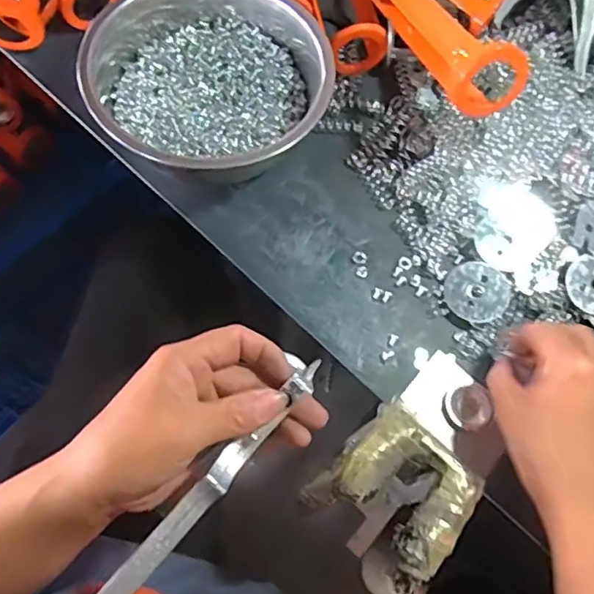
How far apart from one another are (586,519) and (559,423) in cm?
4.9

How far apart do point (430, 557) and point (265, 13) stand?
391 mm

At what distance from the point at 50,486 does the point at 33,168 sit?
0.44 meters

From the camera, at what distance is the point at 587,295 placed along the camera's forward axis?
1.431ft

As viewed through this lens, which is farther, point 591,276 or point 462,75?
point 591,276

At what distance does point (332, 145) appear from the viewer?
47.8 cm

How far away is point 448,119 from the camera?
471 millimetres

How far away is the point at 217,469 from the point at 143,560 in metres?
0.06

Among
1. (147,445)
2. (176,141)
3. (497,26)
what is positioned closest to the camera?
(147,445)

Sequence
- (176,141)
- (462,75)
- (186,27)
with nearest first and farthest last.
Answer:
1. (462,75)
2. (176,141)
3. (186,27)

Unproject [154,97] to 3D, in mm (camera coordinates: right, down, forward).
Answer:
(-117, -165, 447)

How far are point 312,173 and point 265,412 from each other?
235 millimetres

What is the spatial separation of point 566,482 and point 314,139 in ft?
1.02

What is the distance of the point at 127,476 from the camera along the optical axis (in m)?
0.28

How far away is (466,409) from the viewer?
0.41 meters

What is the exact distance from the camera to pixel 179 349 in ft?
1.01

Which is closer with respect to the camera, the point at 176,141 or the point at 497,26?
the point at 176,141

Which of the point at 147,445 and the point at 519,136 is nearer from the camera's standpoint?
the point at 147,445

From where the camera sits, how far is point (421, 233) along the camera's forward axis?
1.481 ft

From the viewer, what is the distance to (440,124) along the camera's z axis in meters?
0.47

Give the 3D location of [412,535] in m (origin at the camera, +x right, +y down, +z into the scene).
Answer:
(0.069, 0.141, 0.354)

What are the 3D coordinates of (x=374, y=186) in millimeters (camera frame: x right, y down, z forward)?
(64, -93, 465)

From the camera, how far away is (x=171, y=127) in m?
0.43
